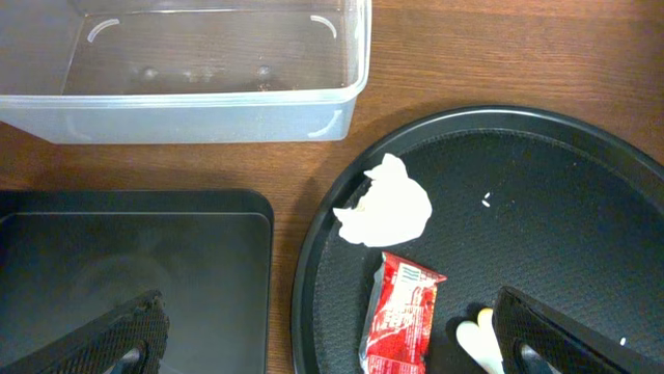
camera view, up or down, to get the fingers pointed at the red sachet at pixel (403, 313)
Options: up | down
down
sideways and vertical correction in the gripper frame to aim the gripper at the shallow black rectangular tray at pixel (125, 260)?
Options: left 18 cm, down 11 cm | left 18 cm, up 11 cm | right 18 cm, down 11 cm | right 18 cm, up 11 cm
left 18 cm, down 11 cm
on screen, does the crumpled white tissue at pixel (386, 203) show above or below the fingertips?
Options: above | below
above
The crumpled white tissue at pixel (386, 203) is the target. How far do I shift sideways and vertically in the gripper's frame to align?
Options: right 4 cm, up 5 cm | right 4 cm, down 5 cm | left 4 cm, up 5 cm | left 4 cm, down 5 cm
right 4 cm, down 5 cm
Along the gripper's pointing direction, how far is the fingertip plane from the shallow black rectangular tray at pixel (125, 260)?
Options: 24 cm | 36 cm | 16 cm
16 cm
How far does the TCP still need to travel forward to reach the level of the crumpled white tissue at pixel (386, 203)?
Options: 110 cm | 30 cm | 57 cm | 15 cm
15 cm
